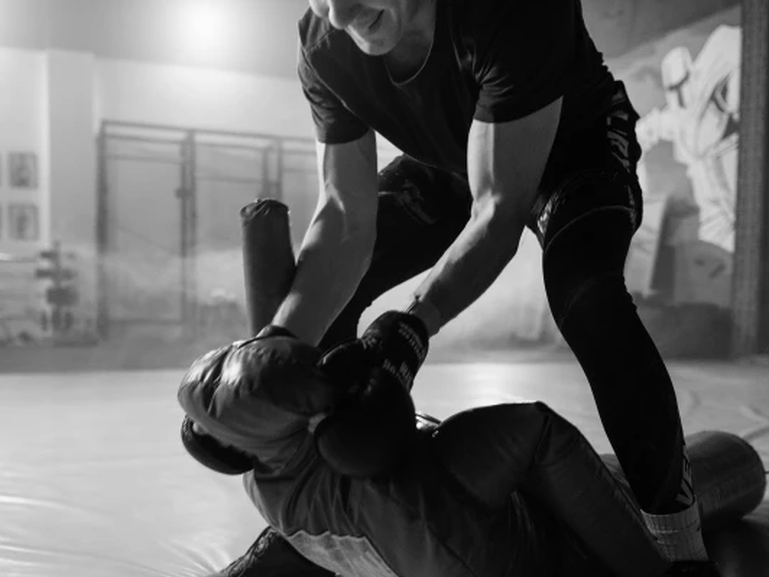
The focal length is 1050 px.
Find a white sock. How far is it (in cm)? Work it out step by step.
Position in the image: (678, 534)
Edges: (641, 512), (709, 558)
Apparent size = sqrt((709 - 641)^2 + (558 - 512)^2) = 82 px
True size: about 14.0 cm
Distance from the camera = focal length * true size / apparent size = 1050 * 14.0 / 82 = 179.3 cm
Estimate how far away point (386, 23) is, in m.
1.821
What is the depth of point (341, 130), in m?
2.180
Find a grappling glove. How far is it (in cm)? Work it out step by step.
Position in the image: (380, 352)
Edges: (325, 372), (427, 334)
Apparent size = sqrt((427 - 325)^2 + (372 - 334)^2) = 109 px
True size: about 16.5 cm
Distance from the camera = focal length * true size / apparent size = 1050 * 16.5 / 109 = 158.9 cm
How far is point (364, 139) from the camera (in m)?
2.201
